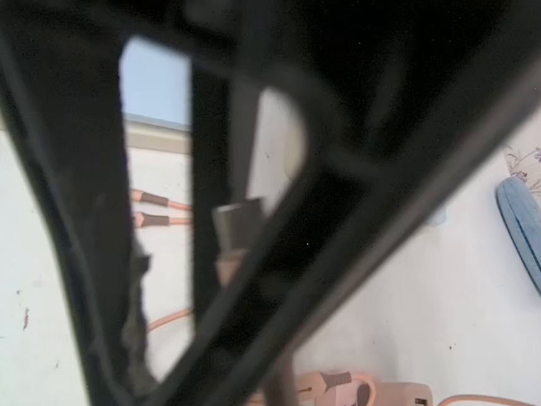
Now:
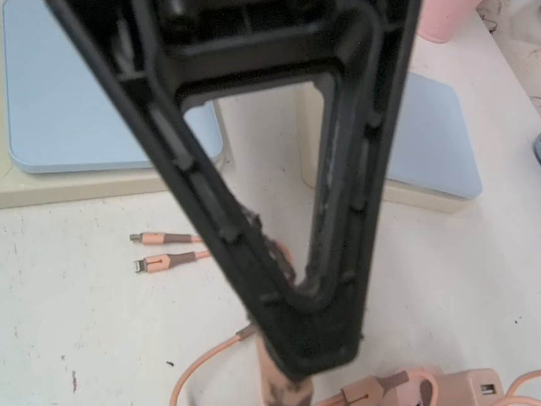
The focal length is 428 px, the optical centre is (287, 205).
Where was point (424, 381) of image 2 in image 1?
[364, 385]
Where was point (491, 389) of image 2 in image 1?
[423, 403]
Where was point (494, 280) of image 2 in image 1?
[439, 305]
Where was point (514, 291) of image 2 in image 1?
[453, 319]
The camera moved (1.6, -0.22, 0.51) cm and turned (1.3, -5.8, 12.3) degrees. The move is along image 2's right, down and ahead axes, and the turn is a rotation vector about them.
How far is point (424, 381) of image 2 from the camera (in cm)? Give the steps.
In image 1: (364, 385)
Lens distortion: small, but non-square pixels can throw off triangulation
Depth by eye ≈ 28.1 cm
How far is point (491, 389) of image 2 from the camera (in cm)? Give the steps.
In image 1: (423, 403)
Lens distortion: small, but non-square pixels can throw off triangulation
Depth by eye ≈ 25.4 cm
